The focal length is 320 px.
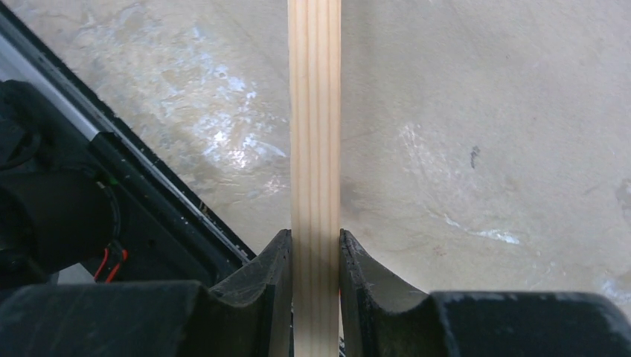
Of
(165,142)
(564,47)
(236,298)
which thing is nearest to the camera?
(236,298)

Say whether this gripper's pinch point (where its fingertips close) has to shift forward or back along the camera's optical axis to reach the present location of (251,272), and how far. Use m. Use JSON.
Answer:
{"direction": "back", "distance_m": 0.057}

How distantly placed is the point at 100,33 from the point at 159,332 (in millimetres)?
246

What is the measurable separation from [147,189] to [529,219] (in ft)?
0.803

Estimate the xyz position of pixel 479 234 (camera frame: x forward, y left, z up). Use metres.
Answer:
(0.191, -0.094, -0.031)

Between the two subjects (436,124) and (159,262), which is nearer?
(436,124)

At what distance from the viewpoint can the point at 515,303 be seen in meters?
0.033

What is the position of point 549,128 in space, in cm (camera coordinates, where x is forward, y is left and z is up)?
(17.7, -12.6, 3.0)

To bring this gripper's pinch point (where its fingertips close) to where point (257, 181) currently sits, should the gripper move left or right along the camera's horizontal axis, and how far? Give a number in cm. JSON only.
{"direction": "left", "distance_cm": 3.9}

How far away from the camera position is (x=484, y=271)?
0.636 feet

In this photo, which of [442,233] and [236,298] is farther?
[442,233]

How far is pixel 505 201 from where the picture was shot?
186 mm

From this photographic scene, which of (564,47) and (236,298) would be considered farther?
(564,47)

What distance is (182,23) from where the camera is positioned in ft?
0.655

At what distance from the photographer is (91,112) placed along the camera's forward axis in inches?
9.00

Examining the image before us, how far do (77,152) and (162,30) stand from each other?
0.341ft

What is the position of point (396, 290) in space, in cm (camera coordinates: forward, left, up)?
(7.9, -1.8, -2.6)

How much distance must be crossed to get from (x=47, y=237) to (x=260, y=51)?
0.156 m

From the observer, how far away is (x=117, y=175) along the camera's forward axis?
0.222 meters

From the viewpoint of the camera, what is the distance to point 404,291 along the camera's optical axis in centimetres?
7.9

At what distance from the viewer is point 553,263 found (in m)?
0.187

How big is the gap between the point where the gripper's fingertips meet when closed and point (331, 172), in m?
0.038

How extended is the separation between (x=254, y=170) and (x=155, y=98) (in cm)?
8.1

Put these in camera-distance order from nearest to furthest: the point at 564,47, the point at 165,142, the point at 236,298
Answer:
the point at 236,298, the point at 564,47, the point at 165,142

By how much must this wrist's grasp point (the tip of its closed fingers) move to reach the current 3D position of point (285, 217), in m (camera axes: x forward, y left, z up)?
(0.060, 0.021, 0.004)

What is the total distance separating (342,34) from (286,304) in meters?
0.151

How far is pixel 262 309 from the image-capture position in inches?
2.61
